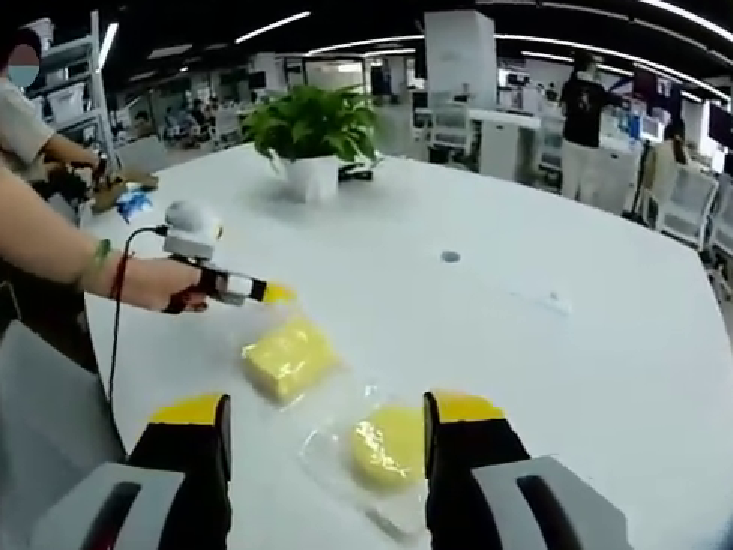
Kindly provide the distance between the round block at (388, 447) and pixel (232, 142). Answer in inches.
Answer: roughly 229.7 in
What is the true 3D distance from the square block at (287, 356) to the white table at (565, 353), in inches?
Answer: roughly 14.9 in
does the round block at (388, 447) exceed 5 in in distance from the camera
Reply YES or NO.
Answer: YES
